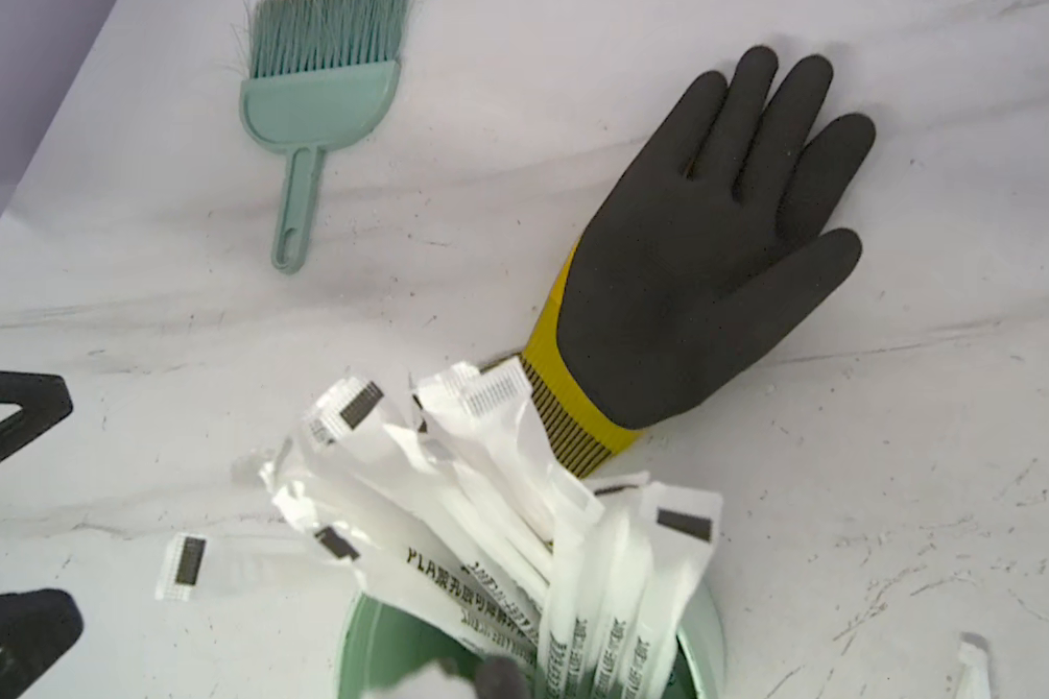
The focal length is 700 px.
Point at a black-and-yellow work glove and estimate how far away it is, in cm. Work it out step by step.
Location: (709, 259)
Opposite edges: (617, 184), (777, 344)
Span in pixels = sqrt((777 - 617)^2 + (344 - 184)^2) = 226 px
Actual span ≈ 10.7 cm
Distance = focal length * actual span / span in pixels = 700 * 10.7 / 226 = 33.1 cm
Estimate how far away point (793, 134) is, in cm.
33.8
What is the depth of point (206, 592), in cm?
40.3
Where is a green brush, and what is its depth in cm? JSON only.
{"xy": [319, 86], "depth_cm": 46.8}
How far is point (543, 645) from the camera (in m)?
0.22
